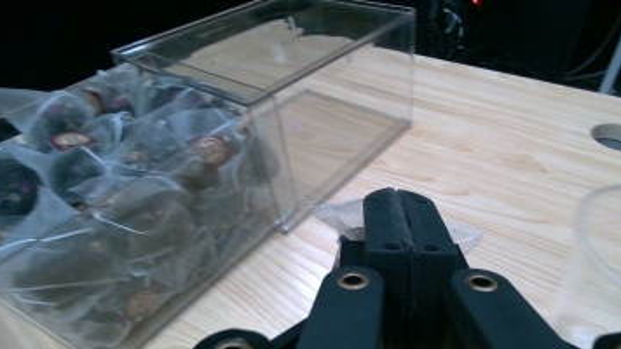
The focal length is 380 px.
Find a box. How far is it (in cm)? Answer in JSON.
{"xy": [266, 102], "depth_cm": 22.3}
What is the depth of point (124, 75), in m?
0.260
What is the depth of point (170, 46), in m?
0.307
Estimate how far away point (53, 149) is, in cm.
21.7
